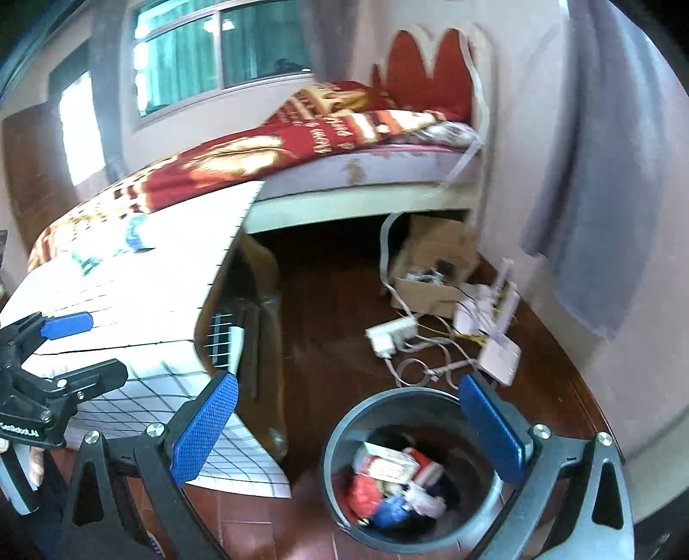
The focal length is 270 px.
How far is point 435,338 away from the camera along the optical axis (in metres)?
0.728

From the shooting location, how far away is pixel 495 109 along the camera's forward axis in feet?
1.953

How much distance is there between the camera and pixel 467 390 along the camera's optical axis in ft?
0.319

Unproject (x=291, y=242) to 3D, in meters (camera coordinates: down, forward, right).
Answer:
(-0.258, 1.230, -0.266)

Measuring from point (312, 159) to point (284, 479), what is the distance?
0.765m

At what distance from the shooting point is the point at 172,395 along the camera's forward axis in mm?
225

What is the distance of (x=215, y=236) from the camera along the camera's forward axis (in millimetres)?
350

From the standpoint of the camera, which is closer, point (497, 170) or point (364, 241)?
point (497, 170)

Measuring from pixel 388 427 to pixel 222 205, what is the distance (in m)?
0.524

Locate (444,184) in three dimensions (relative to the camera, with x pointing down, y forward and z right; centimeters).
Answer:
(-36.0, 75.6, 31.1)

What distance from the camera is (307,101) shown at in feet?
4.039

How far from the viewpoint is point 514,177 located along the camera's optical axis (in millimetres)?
638

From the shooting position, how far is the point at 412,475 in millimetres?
397

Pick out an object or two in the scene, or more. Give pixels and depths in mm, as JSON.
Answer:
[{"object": "bin", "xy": [388, 394], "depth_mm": 358}, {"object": "power strip", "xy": [392, 336], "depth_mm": 694}, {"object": "wooden chair", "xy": [259, 328], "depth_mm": 691}, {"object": "white carton", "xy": [388, 463], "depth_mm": 389}]

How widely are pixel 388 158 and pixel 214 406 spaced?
0.748 m

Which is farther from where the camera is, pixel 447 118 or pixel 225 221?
pixel 447 118

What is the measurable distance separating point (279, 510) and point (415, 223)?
95.3 cm

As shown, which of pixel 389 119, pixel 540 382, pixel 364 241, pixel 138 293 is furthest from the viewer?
pixel 364 241
